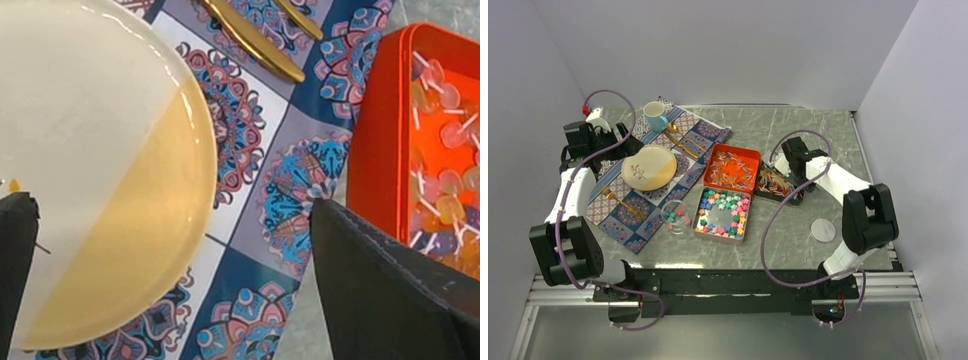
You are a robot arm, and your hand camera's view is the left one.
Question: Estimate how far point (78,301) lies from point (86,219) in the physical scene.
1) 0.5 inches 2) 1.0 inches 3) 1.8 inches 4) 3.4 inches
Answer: 3

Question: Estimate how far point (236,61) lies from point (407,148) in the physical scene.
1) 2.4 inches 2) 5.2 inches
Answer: 2

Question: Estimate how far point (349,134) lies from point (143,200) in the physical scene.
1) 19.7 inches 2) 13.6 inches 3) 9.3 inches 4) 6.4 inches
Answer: 4

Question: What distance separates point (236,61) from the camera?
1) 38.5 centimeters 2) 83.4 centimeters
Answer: 1

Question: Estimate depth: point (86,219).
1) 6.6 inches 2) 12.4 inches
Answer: 2

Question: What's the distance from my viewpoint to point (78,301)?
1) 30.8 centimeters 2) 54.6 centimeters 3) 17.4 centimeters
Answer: 1

